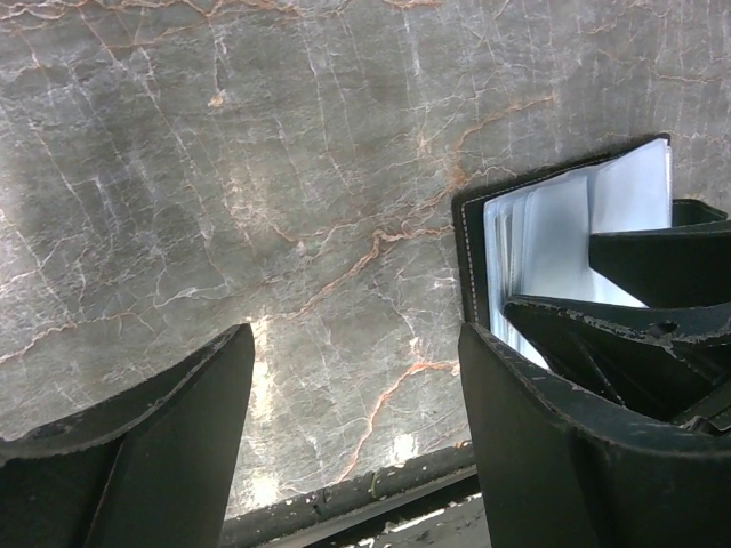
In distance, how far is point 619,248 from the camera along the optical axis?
0.243 meters

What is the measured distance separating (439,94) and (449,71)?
0.034 ft

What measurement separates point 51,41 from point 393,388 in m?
0.177

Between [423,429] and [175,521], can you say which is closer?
[175,521]

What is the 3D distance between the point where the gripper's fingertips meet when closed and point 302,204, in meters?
0.060

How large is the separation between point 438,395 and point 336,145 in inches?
5.06

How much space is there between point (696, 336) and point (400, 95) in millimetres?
133

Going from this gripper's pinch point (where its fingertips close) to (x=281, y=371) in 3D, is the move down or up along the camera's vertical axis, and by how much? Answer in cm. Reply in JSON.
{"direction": "down", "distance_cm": 1.9}

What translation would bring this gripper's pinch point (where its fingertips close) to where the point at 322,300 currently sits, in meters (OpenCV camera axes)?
(-0.014, -0.008, 0.047)

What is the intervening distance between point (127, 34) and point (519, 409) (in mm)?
148

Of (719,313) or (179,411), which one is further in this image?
(719,313)

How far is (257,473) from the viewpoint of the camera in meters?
0.198

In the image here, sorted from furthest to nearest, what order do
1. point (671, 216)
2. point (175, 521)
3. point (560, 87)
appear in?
point (671, 216)
point (560, 87)
point (175, 521)

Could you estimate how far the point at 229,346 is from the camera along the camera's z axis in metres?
0.121

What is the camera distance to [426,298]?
22.3 centimetres

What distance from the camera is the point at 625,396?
0.188 m

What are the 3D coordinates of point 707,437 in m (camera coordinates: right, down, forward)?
(0.048, 0.023, 0.068)

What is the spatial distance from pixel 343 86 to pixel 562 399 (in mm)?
138

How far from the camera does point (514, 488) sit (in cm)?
9.7

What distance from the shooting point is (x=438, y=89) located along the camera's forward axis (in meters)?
0.202

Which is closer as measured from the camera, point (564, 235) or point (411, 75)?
point (411, 75)

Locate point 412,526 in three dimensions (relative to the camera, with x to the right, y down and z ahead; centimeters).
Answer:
(2.4, 12.9, 25.0)

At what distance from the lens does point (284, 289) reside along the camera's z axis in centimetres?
18.8

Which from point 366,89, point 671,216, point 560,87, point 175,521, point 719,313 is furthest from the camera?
point 671,216

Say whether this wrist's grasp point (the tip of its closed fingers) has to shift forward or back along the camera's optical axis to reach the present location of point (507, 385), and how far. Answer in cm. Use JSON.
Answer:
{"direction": "back", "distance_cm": 4.8}

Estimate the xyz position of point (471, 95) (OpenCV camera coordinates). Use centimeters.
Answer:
(4.5, -7.6, 21.1)

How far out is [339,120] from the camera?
0.604 ft
